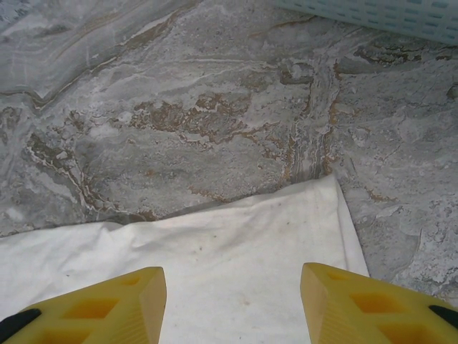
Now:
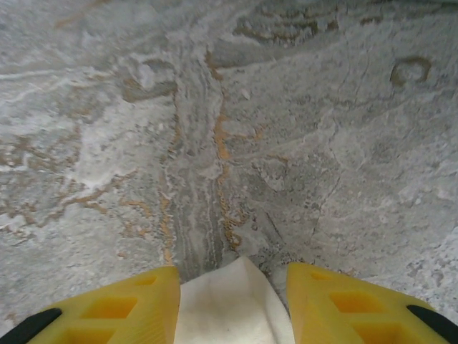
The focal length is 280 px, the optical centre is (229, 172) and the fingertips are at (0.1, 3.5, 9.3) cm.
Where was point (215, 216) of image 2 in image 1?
[319, 154]
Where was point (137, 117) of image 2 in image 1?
[286, 93]
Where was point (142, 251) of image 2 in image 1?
[272, 166]
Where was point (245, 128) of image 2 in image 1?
[348, 109]
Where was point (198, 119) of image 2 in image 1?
[322, 99]
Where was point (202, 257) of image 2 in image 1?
[307, 175]
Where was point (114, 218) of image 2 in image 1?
[260, 146]
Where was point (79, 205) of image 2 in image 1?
[242, 136]
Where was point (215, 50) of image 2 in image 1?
[341, 62]
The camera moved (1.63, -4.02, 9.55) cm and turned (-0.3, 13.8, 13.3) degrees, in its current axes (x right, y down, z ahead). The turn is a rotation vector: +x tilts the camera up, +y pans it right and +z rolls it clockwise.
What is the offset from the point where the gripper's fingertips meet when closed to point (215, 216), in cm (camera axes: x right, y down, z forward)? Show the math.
Same point in image 1: (319, 154)
Lens distortion: small
With the camera's turn undone = (319, 154) rotated by (0.3, -13.8, -13.3) degrees = (243, 142)
Parallax in y = 142 - 216 = -74 px
Pixels from centre = 142 - 172 = -30 px
Depth = (focal length × move down - pixels from centre × move ahead) / parallax = (280 × (-4.02) - (-30) × 9.55) / (-74) = (-1125.6 - (-286.5)) / (-74) = -839.1 / (-74) = 11.3 cm
Right of the camera = (x - centre x) × depth / focal length = (215 - 229) × 11.3 / 280 = -0.6 cm
Down from the camera = (y - centre y) × depth / focal length = (216 - 172) × 11.3 / 280 = 1.8 cm
From the fingertips = (right, down, depth) - fingertips = (-0.6, 1.8, 11.3) - (0.1, 3.5, 9.3) = (-0.7, -1.7, 2.0) cm
Between the fingers? no
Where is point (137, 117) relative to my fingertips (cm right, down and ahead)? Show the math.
Same point in image 1: (286, 93)
Lens distortion: small
With the camera's turn undone = (286, 93) rotated by (0.3, -13.8, -13.3) degrees = (199, 89)
Parallax in x = 199 - 137 = 62 px
Pixels from centre = 199 - 229 = -30 px
Depth = (focal length × move right - pixels from centre × move ahead) / parallax = (280 × 1.63 - (-30) × 9.55) / 62 = (456.4 - (-286.5)) / 62 = 742.9 / 62 = 12.0 cm
Right of the camera = (x - centre x) × depth / focal length = (137 - 229) × 12.0 / 280 = -3.9 cm
Down from the camera = (y - centre y) × depth / focal length = (117 - 172) × 12.0 / 280 = -2.4 cm
From the fingertips = (right, down, depth) - fingertips = (-3.9, -2.4, 12.0) - (0.1, 3.5, 9.3) = (-4.0, -5.9, 2.7) cm
Between the fingers? no
